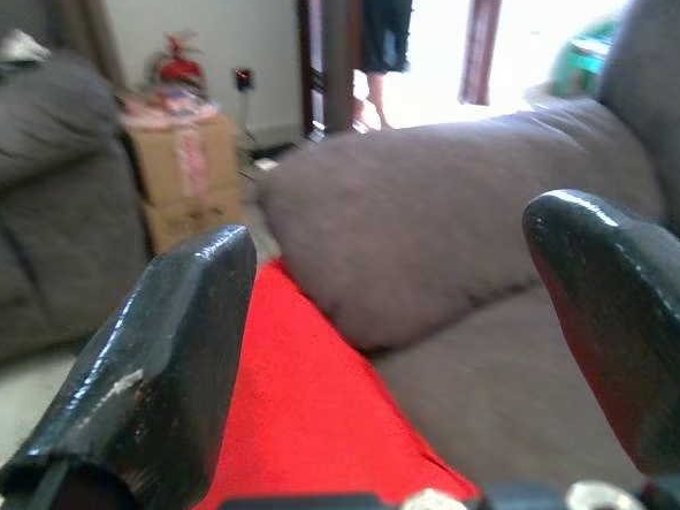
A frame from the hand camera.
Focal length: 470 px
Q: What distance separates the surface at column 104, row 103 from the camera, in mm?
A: 813
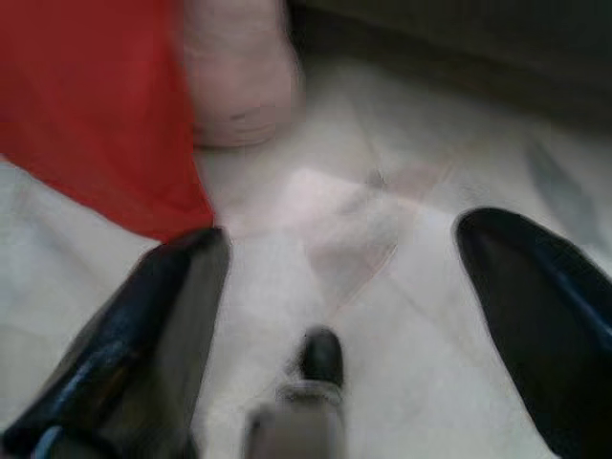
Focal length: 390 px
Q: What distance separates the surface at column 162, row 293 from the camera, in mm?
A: 64
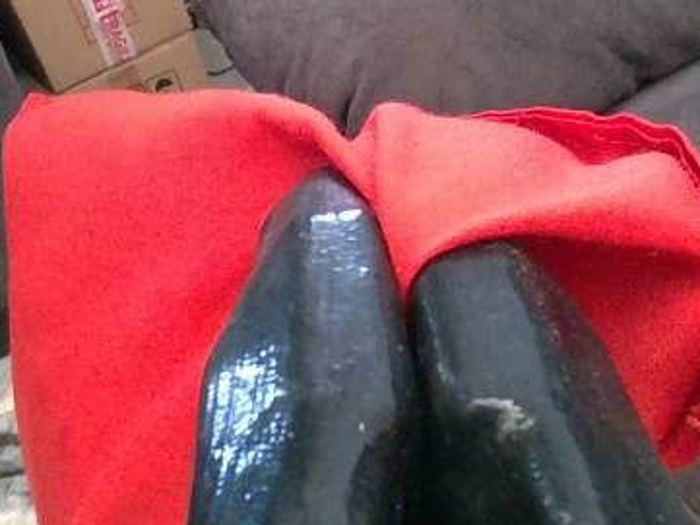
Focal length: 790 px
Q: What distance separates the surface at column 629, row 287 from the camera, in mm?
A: 86
